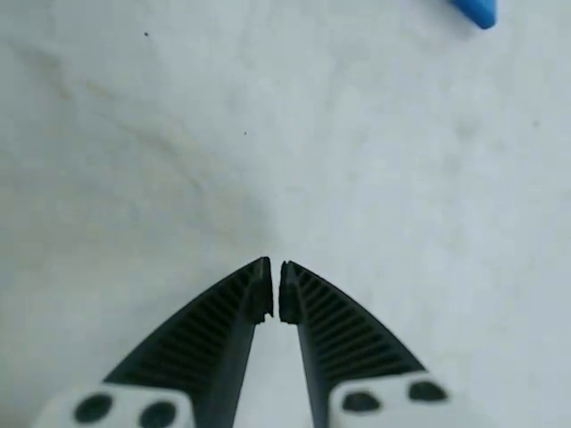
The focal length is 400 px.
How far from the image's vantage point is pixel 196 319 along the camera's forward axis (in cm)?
10.0

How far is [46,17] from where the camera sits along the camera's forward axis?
11.4cm

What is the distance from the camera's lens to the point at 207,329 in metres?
0.097

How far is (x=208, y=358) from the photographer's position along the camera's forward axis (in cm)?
8.9

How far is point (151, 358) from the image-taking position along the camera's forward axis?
0.088m

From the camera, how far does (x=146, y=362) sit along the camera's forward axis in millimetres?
87

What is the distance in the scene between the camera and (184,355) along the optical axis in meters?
0.090
